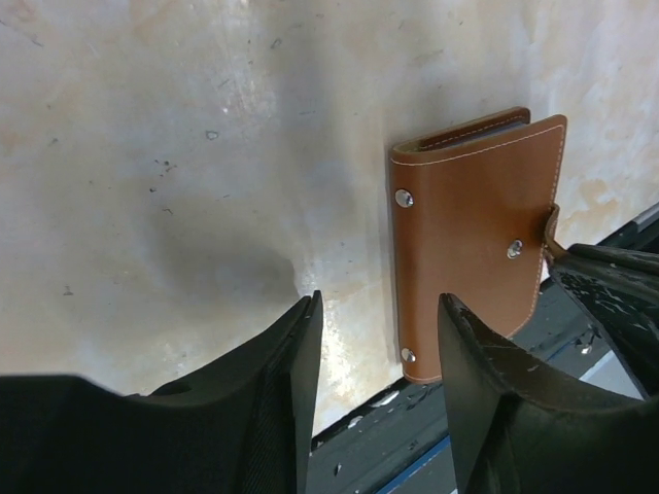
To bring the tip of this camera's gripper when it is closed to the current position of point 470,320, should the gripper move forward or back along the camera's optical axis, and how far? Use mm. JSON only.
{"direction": "back", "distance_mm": 35}

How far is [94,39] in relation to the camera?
99 mm

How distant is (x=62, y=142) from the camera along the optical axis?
10.4 cm

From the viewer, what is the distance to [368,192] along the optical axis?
152 mm

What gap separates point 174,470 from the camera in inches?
1.99

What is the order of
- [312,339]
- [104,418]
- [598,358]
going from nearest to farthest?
[104,418] → [312,339] → [598,358]

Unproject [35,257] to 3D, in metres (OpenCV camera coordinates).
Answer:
(-0.068, 0.003, 0.111)

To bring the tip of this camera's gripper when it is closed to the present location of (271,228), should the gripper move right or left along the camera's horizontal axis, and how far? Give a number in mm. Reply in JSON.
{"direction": "left", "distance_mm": 34}

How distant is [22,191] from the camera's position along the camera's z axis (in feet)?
0.34

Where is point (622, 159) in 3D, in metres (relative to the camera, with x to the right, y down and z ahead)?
(0.165, -0.050, 0.233)

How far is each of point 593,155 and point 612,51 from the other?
0.05 metres

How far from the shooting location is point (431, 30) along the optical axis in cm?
13.8

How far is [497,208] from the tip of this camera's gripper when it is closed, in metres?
0.06

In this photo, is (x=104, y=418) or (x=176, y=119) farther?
(x=176, y=119)

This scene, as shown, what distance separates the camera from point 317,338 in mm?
127

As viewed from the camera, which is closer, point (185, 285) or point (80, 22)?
point (80, 22)

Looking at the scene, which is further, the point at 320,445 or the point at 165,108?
the point at 320,445

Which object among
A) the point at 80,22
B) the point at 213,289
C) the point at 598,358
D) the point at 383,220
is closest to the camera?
the point at 80,22

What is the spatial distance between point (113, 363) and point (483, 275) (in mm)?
137

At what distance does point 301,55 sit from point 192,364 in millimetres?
99

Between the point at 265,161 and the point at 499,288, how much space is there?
121 millimetres

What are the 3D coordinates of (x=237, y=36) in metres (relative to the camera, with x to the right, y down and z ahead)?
(-0.022, -0.052, 0.112)

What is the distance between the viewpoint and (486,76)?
0.16 m

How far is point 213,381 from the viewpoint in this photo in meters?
0.08

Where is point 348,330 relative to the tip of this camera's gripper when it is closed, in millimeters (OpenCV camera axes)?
(-9, 14, 28)

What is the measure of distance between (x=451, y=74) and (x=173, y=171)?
0.10 m

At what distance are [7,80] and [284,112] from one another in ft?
0.20
